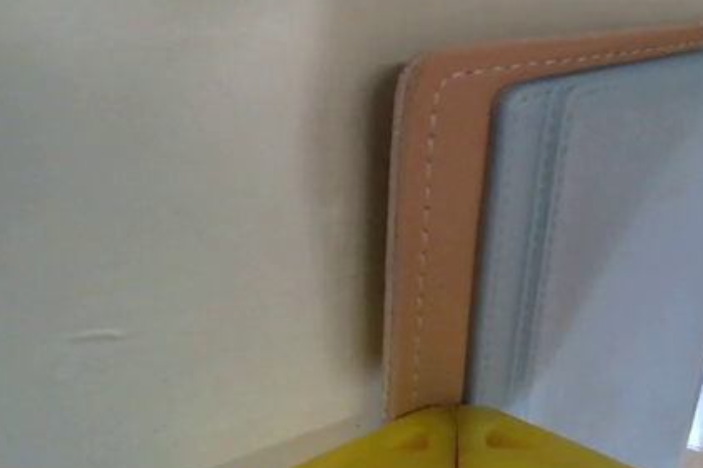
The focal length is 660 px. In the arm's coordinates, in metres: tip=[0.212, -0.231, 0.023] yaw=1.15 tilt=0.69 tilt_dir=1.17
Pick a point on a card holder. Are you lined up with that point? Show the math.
Card holder: at (438, 232)
Spot straight below the gripper: (426, 412)
Error right in the picture ≈ -0.001 m
Error up in the picture ≈ 0.035 m
Picture right, in the arm's axes = (cos(yaw), sin(yaw)) = (cos(1.15), sin(1.15)) = (0.408, 0.913)
Picture up, in the arm's axes = (-sin(yaw), cos(yaw)) = (-0.913, 0.408)
Move = error right · picture right + error up · picture up = -0.001 · (0.408, 0.913) + 0.035 · (-0.913, 0.408) = (-0.032, 0.013) m
Goal = tip + move = (0.212, -0.231) + (-0.032, 0.013) = (0.180, -0.218) m
Length of the move = √((-0.032)² + 0.013²) = 0.035 m
Lined up (within 0.02 m)? 0.035 ≥ 0.02, so no
